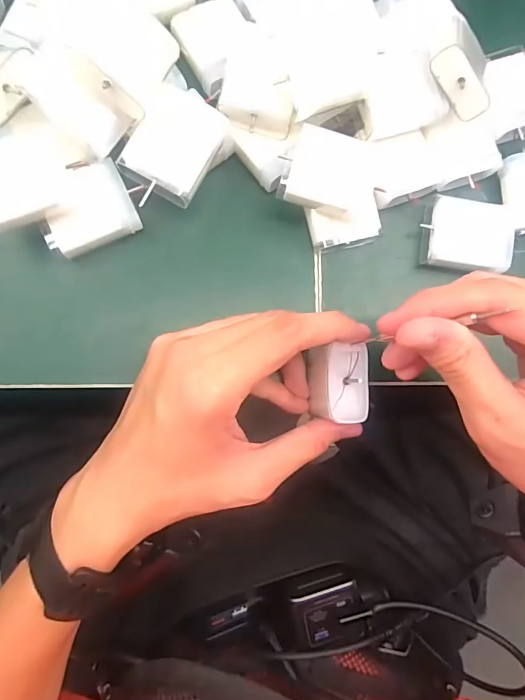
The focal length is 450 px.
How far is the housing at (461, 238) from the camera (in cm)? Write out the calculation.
Edges: (421, 233), (515, 233)
True size: about 5.9 cm
Size in the image = 515 - 421 = 94 px
Distance from the camera = focal length * true size / size in the image = 450 * 5.9 / 94 = 28.2 cm
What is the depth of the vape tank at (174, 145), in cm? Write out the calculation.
Edges: (205, 102), (154, 191)
True size: about 5.6 cm
Size in the image = sqrt((205 - 154)^2 + (191 - 102)^2) = 103 px
Distance from the camera = focal length * true size / size in the image = 450 * 5.6 / 103 = 24.5 cm
